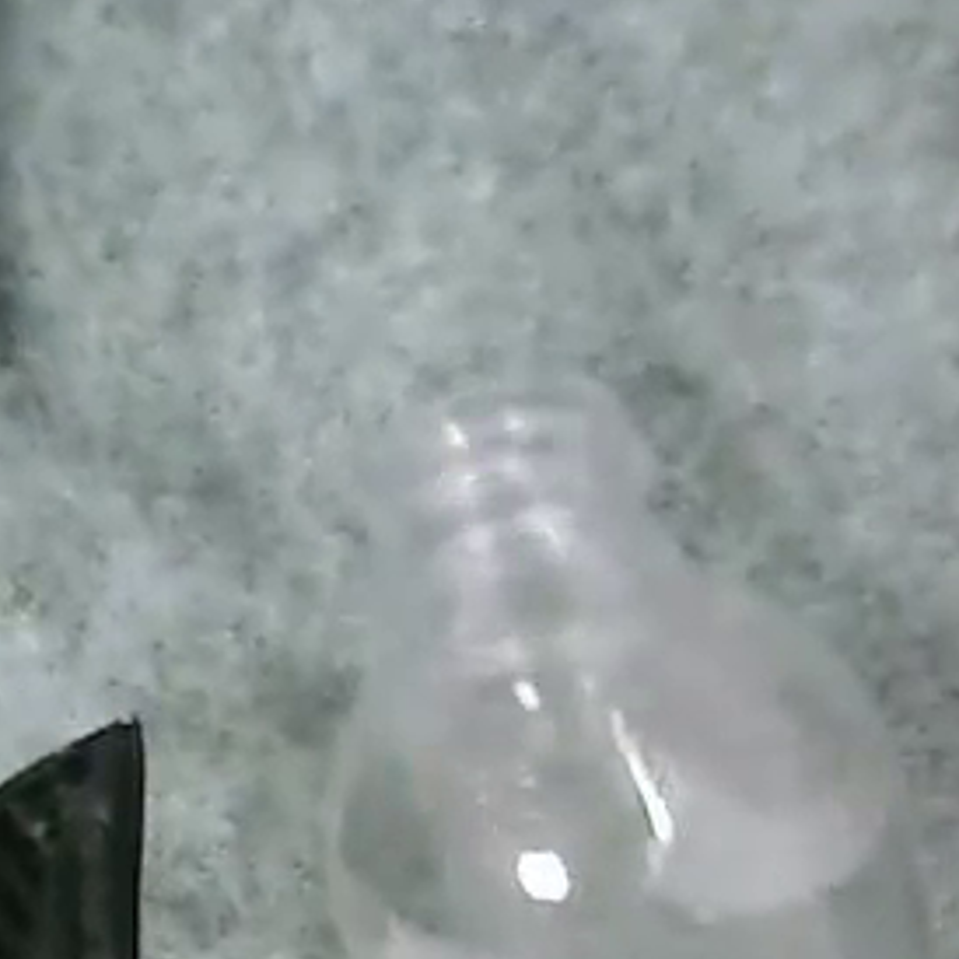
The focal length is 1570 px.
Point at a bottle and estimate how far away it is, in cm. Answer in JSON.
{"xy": [628, 887], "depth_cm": 13.9}
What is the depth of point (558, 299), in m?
0.122
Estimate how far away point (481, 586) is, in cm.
13.3
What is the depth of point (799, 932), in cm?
13.4
